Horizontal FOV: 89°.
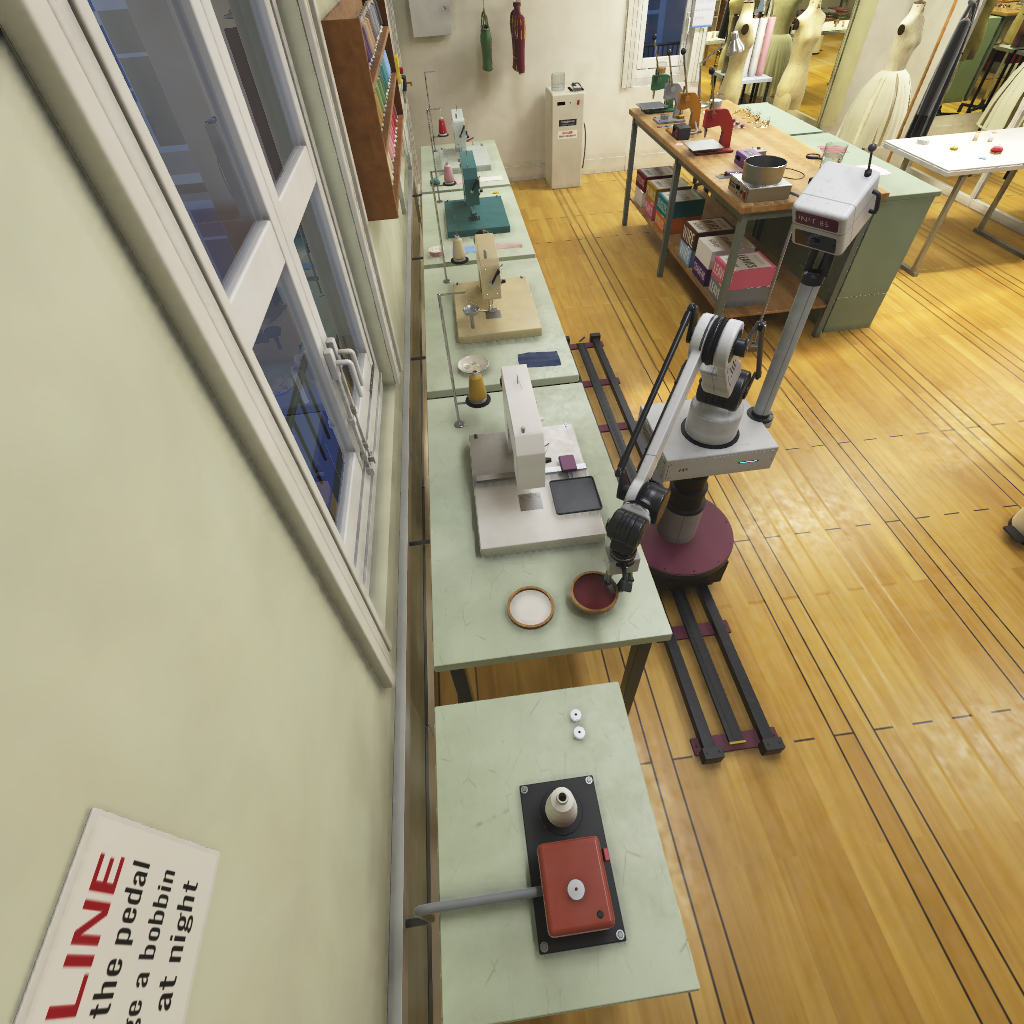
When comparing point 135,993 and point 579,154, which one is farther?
point 579,154

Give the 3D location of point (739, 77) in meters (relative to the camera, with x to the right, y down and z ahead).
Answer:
(2.071, -3.956, 4.759)

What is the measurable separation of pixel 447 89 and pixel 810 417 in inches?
196.44

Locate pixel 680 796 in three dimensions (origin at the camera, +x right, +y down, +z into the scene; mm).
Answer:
(578, 976, 1792)

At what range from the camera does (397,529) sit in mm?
1794

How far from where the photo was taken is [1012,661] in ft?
6.71

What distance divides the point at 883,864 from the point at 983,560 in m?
1.49

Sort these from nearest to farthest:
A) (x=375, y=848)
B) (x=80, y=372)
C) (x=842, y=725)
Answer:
(x=80, y=372) → (x=375, y=848) → (x=842, y=725)

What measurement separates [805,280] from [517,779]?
150.3 cm

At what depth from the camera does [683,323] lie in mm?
1209

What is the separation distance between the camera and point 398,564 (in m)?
1.73

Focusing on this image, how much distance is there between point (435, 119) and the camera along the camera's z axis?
5.49 meters

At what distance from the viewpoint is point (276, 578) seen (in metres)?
0.76

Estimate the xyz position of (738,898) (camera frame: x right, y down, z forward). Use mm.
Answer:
(694, 1185, 1602)

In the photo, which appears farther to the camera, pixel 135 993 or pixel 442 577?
pixel 442 577

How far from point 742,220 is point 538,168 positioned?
3.87 meters

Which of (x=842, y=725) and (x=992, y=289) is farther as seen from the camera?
(x=992, y=289)

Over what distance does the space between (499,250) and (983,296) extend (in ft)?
12.00

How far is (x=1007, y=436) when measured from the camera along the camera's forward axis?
9.418 ft

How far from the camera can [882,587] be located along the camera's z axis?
7.511ft

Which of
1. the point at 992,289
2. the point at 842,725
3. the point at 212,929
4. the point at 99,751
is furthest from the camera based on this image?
the point at 992,289

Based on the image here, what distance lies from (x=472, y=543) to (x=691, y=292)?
11.366 ft

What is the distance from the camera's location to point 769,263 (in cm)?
331.9
